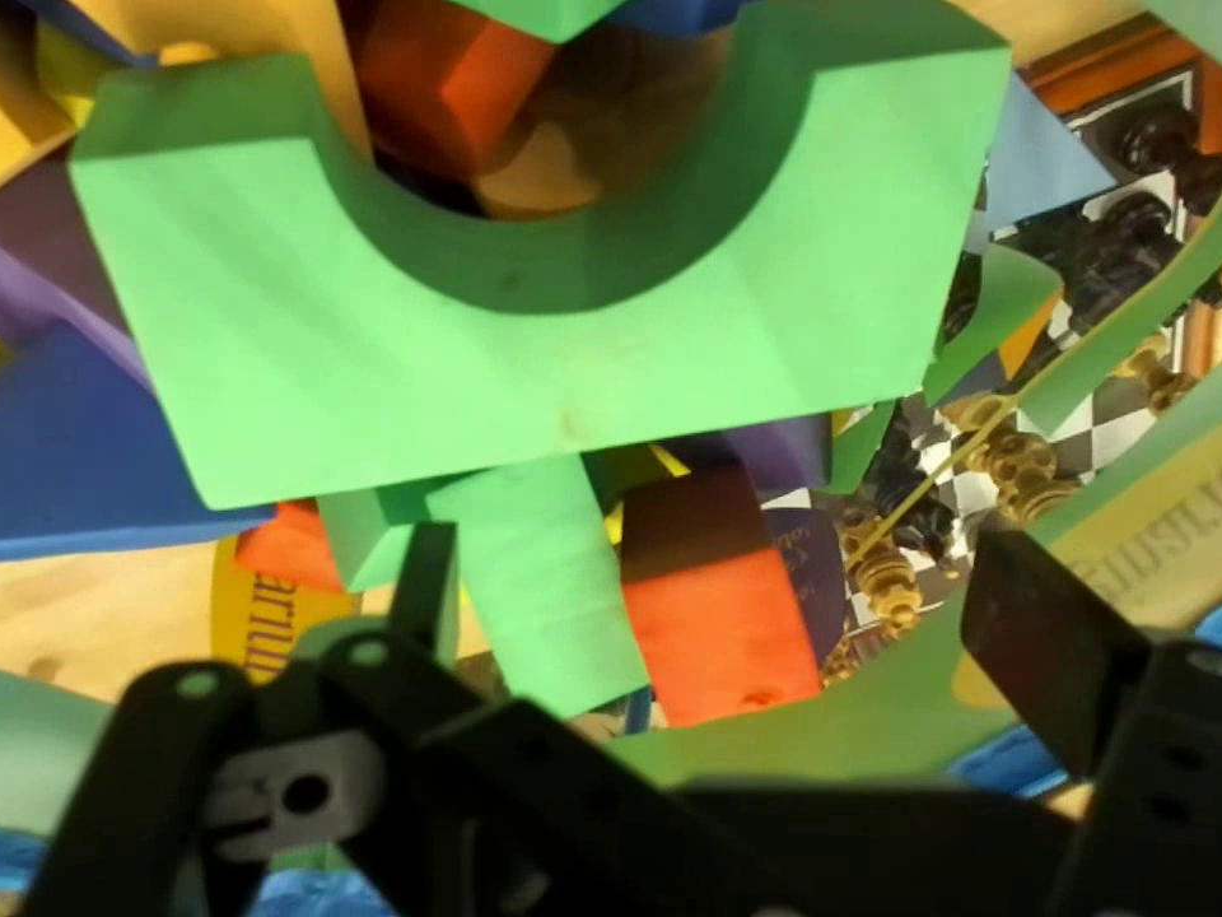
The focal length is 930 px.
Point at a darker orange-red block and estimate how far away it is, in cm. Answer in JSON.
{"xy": [448, 77], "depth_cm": 16.9}
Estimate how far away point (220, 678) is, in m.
0.106
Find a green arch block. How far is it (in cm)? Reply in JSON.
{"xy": [518, 368], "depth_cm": 17.8}
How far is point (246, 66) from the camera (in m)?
0.165
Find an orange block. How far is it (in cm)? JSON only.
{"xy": [722, 623], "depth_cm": 21.0}
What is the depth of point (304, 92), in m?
0.156
